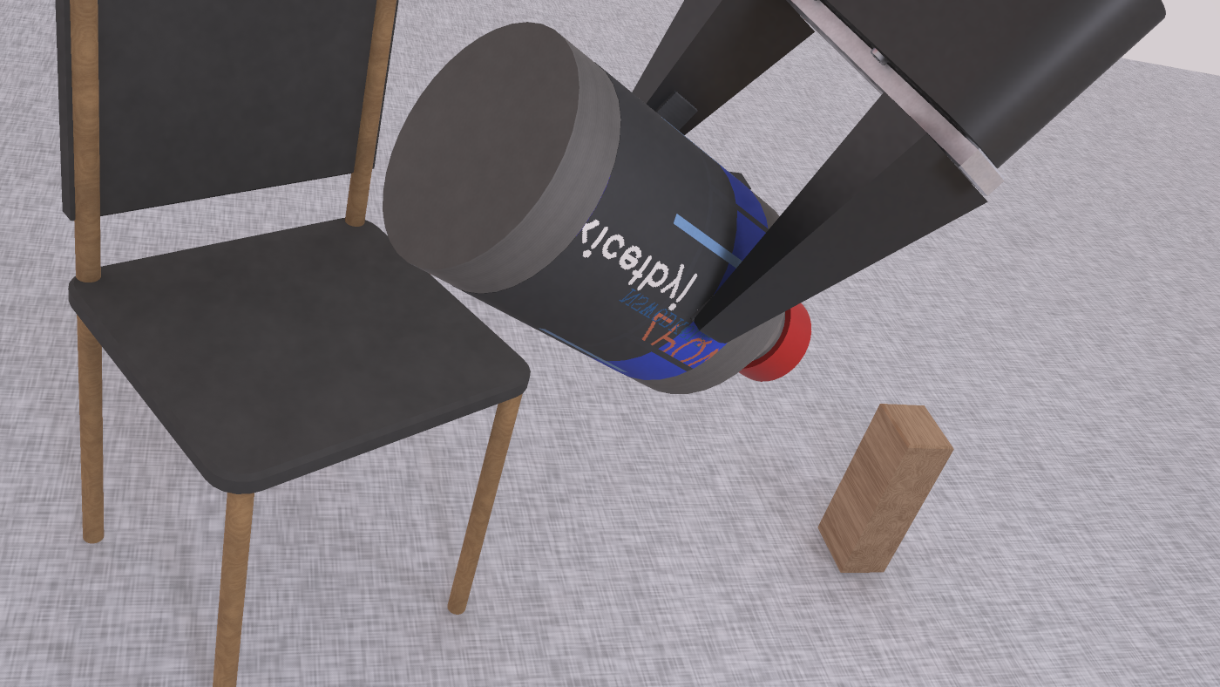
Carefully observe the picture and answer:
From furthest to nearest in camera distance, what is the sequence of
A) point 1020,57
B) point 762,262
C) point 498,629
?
1. point 498,629
2. point 762,262
3. point 1020,57

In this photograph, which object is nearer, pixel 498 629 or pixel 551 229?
pixel 551 229

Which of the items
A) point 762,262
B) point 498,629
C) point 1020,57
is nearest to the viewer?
point 1020,57

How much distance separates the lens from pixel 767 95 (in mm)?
3771

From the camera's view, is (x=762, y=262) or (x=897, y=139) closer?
(x=897, y=139)

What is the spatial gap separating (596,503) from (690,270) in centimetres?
169.0

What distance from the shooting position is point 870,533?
190.1 cm

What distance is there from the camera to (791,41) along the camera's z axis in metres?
0.326

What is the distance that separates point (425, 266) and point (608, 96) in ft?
0.191

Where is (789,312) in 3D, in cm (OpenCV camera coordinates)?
(5.6, -1.0, 34.5)

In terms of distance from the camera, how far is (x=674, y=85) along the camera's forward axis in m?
0.320

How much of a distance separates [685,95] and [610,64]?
11.201 feet

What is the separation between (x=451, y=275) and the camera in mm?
260

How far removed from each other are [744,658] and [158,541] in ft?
2.977

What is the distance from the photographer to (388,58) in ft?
4.827

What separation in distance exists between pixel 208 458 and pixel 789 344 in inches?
37.84

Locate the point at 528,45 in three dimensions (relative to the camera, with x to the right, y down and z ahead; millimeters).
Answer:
(-19, -71, 265)

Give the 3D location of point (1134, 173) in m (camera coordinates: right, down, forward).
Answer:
(1.927, -0.626, 4.081)

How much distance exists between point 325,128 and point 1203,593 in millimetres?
1857

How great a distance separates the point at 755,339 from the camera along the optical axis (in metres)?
0.306

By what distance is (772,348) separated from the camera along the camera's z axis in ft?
1.128

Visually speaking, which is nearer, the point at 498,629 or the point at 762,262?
the point at 762,262

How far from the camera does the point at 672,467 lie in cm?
207.2
